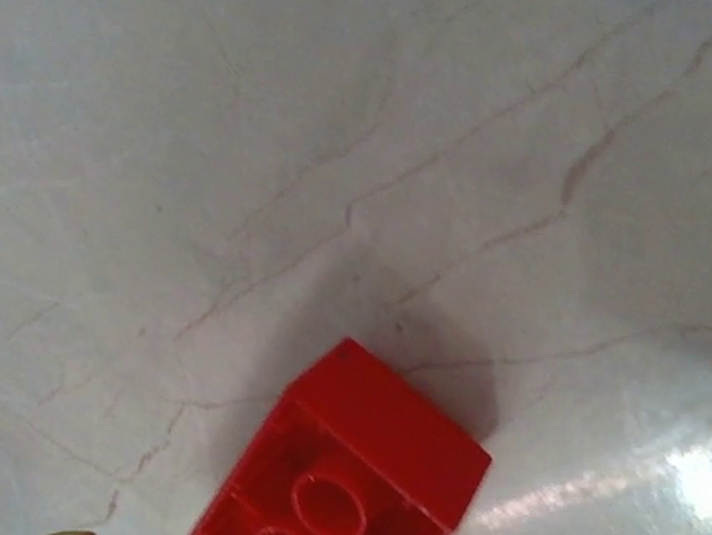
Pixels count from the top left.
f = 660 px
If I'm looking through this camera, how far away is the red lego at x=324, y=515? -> 103 mm
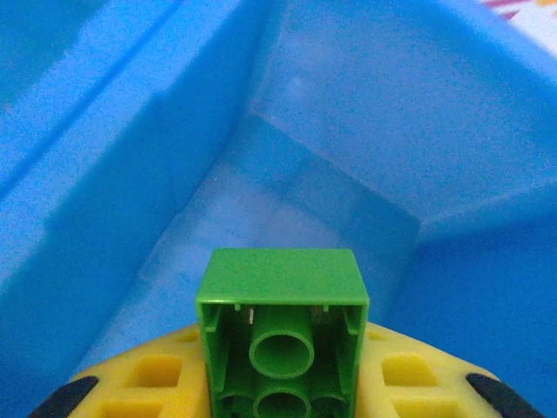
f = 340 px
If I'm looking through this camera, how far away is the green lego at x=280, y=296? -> 62 mm
